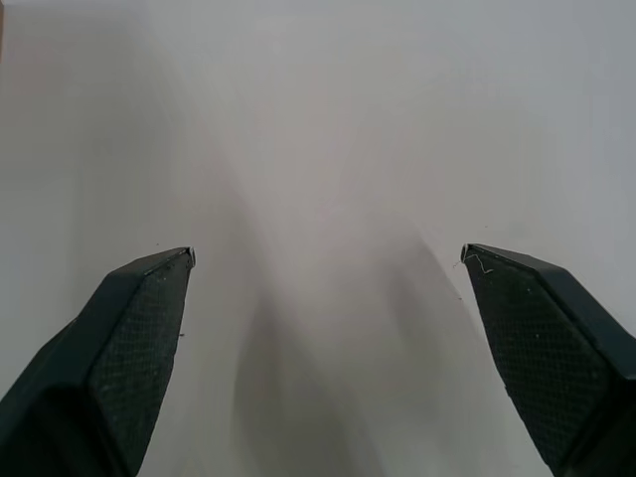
For the log: distance between the surface at <559, 309> and the surface at <519, 321>, in mm?
12
Distance of the surface at <332, 419> from camera < 72 mm?
No
How far into the scene is the surface at <411, 216>, counting from the camera, in mm?
136
Work out how far the surface at <559, 309> is from the camera's viewpoint. Give it in mm.
65
If I'm looking through this camera, how far away is the surface at <498, 368>, in mm?
83
How far into the scene is the surface at <519, 321>, counting from the camera, in mm?
76
